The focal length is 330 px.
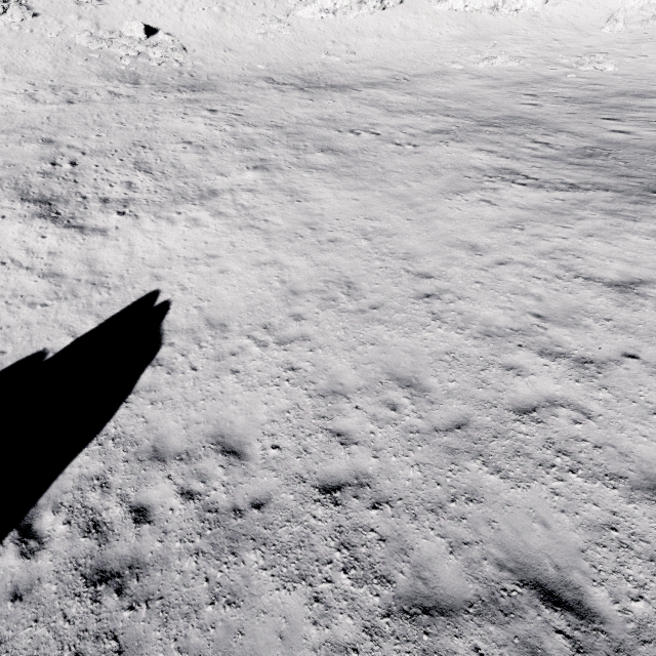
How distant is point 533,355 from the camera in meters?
7.62

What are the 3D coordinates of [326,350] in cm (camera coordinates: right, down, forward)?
(-4, 58, 870)

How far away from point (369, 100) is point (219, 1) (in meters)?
29.4

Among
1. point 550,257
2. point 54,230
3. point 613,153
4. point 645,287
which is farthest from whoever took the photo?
point 613,153

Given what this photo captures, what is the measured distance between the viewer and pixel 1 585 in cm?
570

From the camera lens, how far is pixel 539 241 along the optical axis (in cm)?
1062

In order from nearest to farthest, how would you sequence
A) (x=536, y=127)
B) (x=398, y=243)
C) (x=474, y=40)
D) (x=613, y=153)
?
(x=398, y=243) < (x=613, y=153) < (x=536, y=127) < (x=474, y=40)

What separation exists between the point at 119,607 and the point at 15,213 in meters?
17.4

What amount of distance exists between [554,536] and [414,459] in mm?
2309

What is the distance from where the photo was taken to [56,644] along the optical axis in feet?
16.3

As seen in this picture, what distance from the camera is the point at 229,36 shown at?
3534 centimetres

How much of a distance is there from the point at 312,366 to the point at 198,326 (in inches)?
162

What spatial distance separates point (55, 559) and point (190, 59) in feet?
135

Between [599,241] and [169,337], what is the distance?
1352 centimetres

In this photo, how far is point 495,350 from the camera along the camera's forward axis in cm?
790

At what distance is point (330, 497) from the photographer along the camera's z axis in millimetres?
6043

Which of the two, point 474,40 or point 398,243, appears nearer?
point 398,243

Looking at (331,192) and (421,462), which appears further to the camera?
(331,192)

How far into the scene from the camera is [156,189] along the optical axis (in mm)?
16266

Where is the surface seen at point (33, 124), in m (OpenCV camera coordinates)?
(-19.15, -13.22, 21.31)

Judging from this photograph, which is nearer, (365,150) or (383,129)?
(365,150)

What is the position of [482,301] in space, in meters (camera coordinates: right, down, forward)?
(4.28, -0.72, 9.09)

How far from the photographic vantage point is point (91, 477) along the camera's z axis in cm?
698
